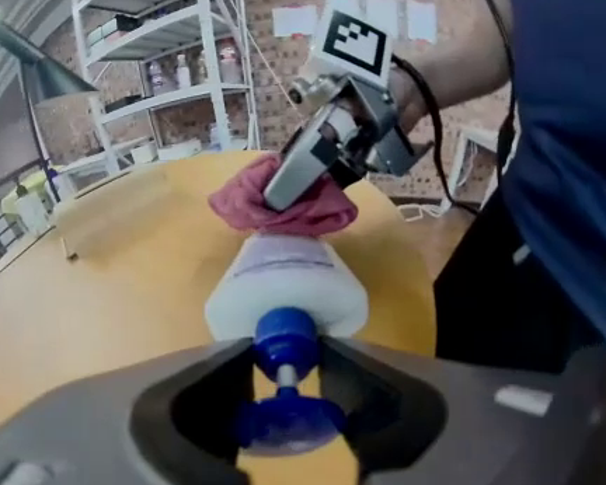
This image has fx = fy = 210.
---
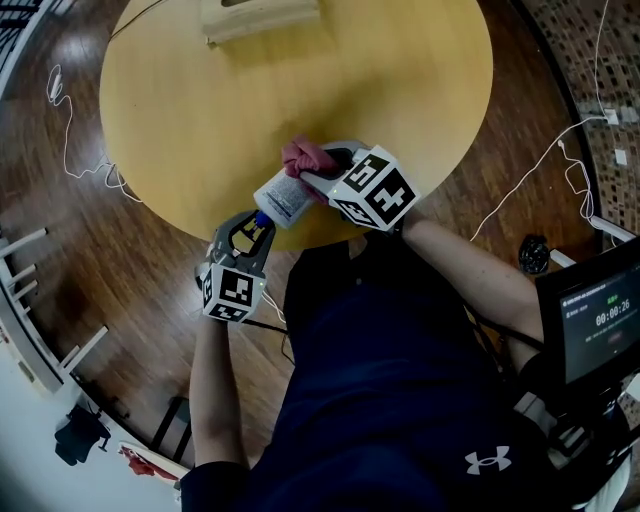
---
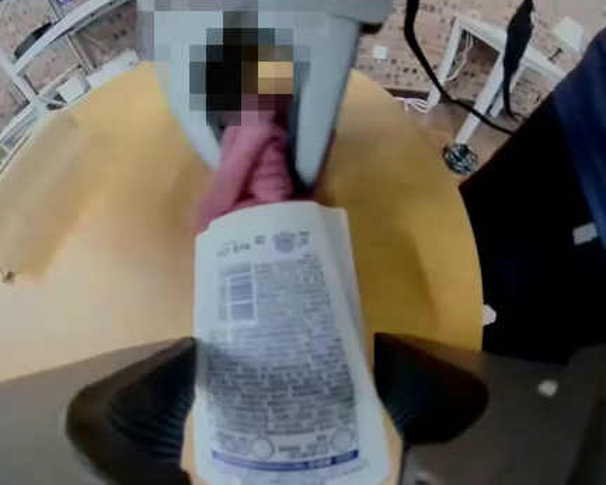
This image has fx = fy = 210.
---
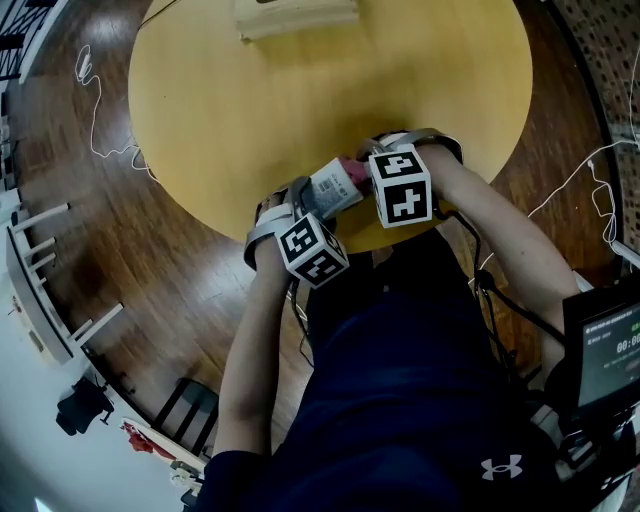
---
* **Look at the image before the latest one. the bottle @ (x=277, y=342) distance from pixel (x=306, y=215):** 4.7 cm
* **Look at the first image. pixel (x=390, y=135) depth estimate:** 17.3 cm
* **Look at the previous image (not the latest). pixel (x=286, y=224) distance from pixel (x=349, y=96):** 25.0 cm
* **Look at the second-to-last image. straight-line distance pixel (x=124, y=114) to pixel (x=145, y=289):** 33.8 cm
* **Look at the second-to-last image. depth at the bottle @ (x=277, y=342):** 6.3 cm
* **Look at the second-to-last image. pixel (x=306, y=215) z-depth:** 8.1 cm
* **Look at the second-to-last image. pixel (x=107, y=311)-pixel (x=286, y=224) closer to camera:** pixel (x=286, y=224)
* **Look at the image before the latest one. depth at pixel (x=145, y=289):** 13.9 cm
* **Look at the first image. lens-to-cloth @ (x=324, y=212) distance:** 17.7 cm
